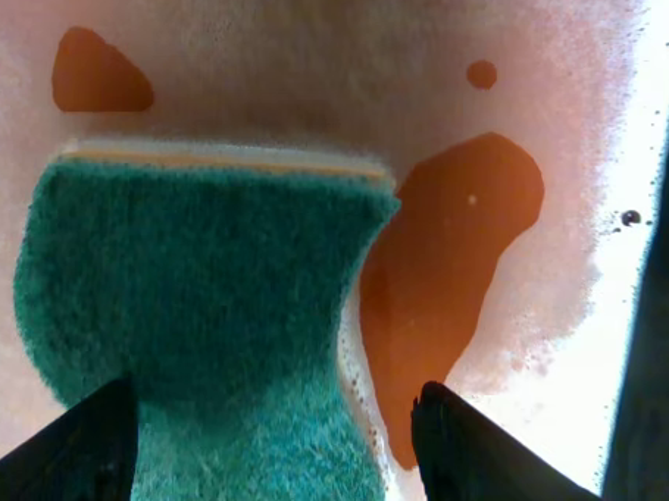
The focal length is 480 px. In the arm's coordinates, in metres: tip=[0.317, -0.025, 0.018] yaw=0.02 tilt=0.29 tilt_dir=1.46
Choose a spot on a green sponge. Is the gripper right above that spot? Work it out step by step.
Green sponge: at (188, 265)
Where the gripper would land: (271, 405)
Error right in the image ~ -0.015 m
Error up in the image ~ 0.029 m
Image right, in the arm's axes = (cos(yaw), sin(yaw)) = (cos(0.02), sin(0.02)) = (1.000, 0.020)
Image up, in the arm's axes = (-sin(yaw), cos(yaw)) = (-0.020, 1.000)
Move = error right * image right + error up * image up = -0.015 * (1.000, 0.020) + 0.029 * (-0.020, 1.000) = (-0.016, 0.029) m
Target = tip + move = (0.317, -0.025) + (-0.016, 0.029) = (0.301, 0.004) m
Length of the move = sqrt((-0.016)**2 + 0.029**2) = 0.033 m
Lined up (within 0.02 m)? 0.033 >= 0.02, so no
